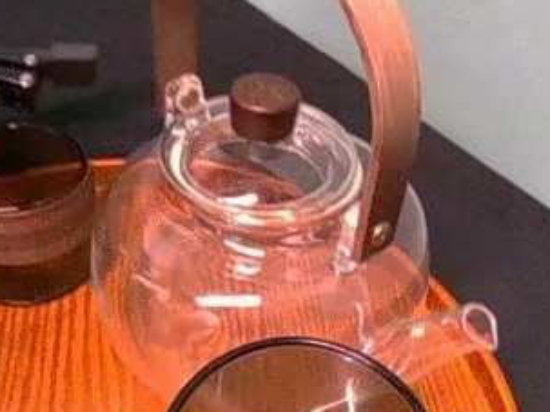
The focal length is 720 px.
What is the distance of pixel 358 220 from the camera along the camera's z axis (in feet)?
0.778

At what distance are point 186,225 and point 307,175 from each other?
1.95 inches

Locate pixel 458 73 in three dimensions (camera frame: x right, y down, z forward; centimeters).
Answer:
(11.8, -8.5, 46.4)

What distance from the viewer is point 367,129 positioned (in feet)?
1.583

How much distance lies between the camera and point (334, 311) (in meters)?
0.259

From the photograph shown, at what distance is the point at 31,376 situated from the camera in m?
0.306

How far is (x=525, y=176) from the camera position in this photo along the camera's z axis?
44.1 centimetres

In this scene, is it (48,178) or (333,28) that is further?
(333,28)

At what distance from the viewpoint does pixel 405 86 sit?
0.215 m

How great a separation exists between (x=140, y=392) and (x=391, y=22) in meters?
0.186

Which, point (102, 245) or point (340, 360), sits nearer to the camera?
point (340, 360)

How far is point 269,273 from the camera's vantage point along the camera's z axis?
25.7cm

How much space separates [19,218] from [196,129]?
87 mm

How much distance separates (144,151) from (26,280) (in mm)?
85

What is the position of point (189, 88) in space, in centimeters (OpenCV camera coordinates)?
(-3.7, -5.0, 31.0)

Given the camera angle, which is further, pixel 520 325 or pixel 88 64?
pixel 520 325

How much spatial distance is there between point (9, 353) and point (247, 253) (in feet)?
0.432

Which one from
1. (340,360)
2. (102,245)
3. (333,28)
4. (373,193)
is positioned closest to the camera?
(340,360)

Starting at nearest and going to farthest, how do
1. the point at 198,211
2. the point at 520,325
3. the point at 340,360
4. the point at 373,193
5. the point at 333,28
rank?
the point at 340,360 → the point at 373,193 → the point at 198,211 → the point at 520,325 → the point at 333,28

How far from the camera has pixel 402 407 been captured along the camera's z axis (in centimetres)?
17.9

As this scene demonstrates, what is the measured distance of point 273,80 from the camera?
0.887 ft

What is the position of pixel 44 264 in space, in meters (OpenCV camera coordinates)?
(-0.105, 0.027, 0.325)

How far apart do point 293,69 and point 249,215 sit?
0.311m
